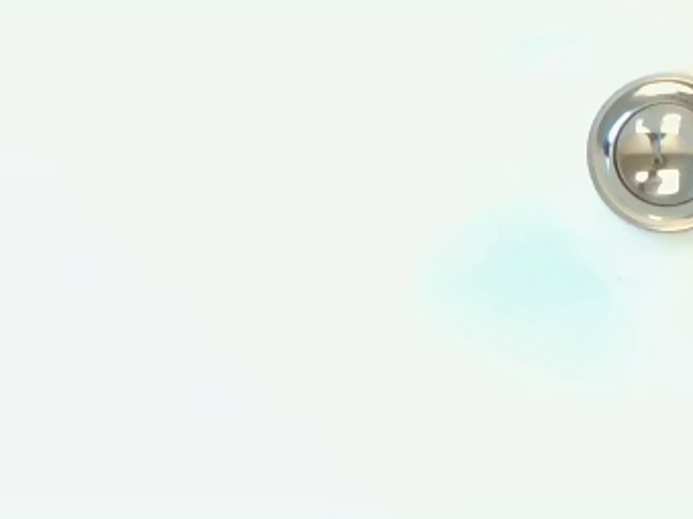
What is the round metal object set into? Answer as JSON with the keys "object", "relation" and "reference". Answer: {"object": "round metal object", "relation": "in", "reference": "white surface"}
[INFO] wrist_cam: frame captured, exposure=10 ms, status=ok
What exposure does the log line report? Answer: The log line reports an exposure of 10 ms.
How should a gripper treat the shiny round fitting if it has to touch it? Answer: Press or touch it gently with soft fingertips, because its polished finish could get scratched.
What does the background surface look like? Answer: It is a smooth, pale, nearly white surface with a faint light-blue patch.
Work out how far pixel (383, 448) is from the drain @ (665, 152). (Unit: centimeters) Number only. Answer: 16.1
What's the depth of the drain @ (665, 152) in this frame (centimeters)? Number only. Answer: 46.9
